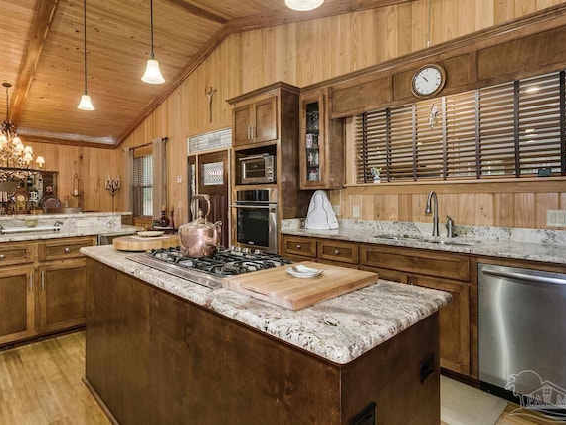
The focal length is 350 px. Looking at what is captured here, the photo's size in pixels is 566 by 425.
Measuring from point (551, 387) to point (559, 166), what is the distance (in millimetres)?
1422

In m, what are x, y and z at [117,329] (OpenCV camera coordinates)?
(-0.89, 0.63, 1.87)

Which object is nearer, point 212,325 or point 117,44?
point 212,325

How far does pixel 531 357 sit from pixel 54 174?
342 inches

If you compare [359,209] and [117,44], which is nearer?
[359,209]

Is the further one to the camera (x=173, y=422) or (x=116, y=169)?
(x=116, y=169)

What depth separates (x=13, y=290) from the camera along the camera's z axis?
2917 mm

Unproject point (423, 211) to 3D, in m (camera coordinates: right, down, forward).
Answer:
(1.27, -0.01, 3.19)

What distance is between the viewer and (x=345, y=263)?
2999 millimetres

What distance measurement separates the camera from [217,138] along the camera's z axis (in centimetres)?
513

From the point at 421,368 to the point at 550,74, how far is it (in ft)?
7.88

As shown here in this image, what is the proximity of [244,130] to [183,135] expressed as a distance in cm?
219

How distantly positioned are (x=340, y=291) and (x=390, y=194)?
2.42m

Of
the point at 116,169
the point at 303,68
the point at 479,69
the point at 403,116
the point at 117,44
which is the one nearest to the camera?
the point at 479,69

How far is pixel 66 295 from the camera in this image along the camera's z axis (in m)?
3.20

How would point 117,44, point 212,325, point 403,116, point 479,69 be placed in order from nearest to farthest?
point 212,325 → point 479,69 → point 403,116 → point 117,44

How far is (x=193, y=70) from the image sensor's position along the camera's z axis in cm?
567

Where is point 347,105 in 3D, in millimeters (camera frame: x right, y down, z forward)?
(626, -1043, 3413)

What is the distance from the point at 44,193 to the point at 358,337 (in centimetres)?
858

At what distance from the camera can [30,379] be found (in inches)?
96.9

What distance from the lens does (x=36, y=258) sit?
9.90 feet

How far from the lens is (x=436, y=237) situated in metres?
2.96

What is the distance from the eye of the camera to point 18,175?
17.4 feet
